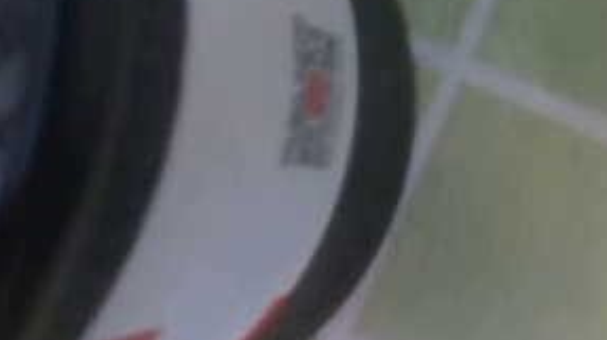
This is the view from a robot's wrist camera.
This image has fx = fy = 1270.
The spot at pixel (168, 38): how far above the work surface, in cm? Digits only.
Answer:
8
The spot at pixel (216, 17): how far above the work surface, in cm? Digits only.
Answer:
7
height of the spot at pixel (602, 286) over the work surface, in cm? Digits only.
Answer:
0
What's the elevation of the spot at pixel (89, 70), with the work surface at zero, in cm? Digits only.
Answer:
10
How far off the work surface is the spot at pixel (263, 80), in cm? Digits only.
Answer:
6
